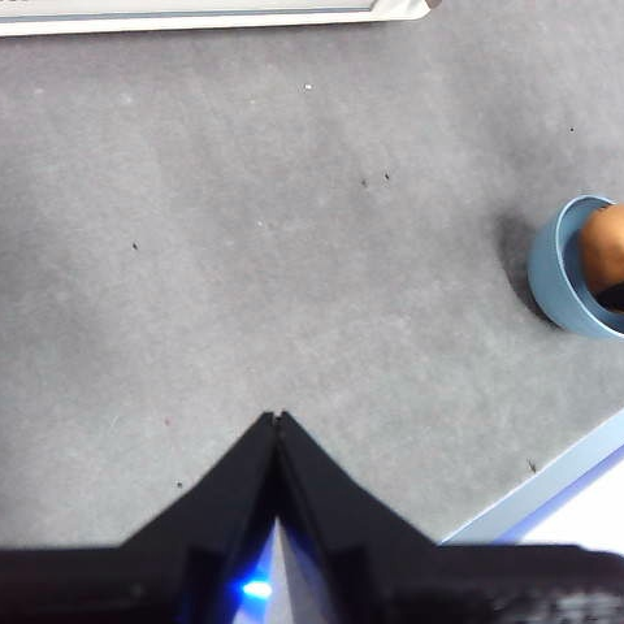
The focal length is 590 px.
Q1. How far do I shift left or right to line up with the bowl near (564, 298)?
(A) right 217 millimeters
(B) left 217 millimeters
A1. (A) right 217 millimeters

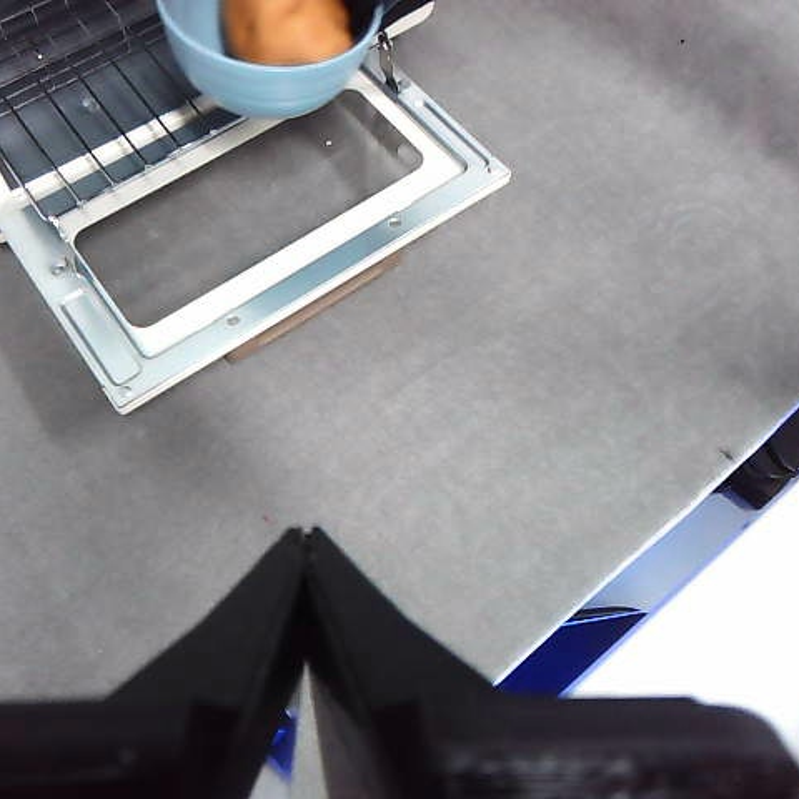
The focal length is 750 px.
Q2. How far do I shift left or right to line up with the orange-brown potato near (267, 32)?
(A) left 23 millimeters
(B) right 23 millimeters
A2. (A) left 23 millimeters

